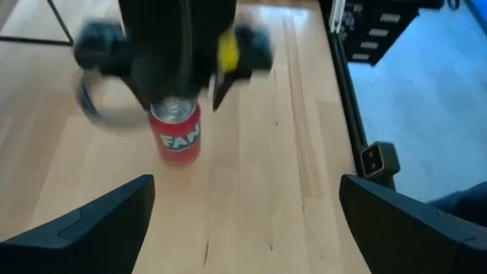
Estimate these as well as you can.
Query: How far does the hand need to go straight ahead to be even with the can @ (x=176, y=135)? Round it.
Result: 9 inches.
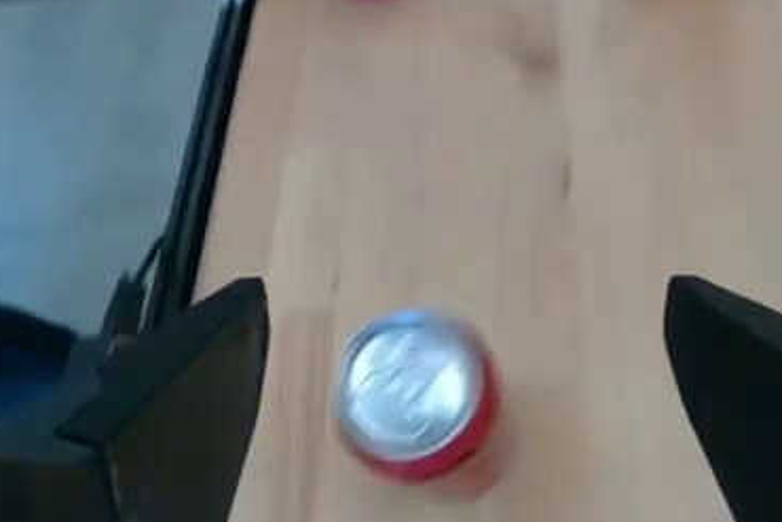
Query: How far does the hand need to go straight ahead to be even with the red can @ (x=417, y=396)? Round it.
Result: 4 inches.
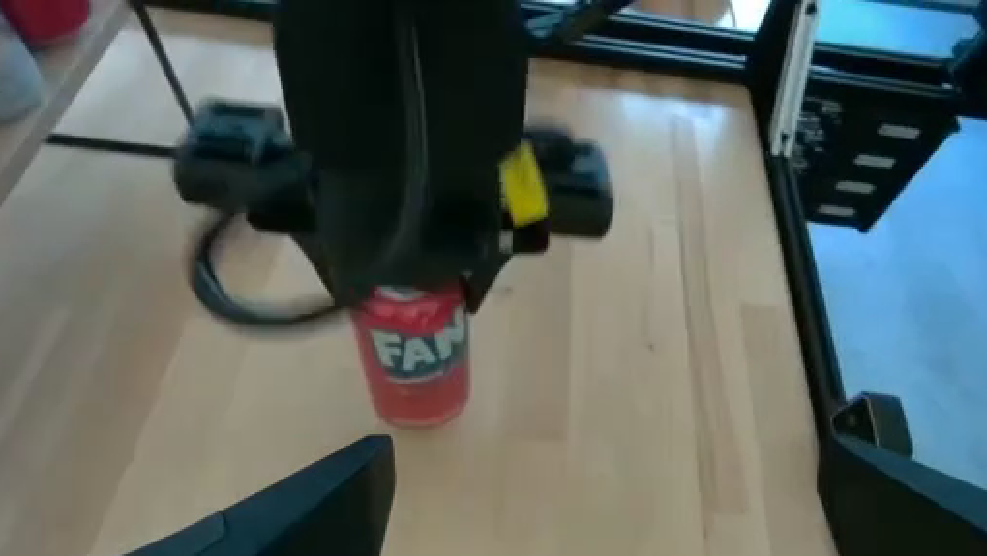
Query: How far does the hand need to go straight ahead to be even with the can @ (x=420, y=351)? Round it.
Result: 9 inches.
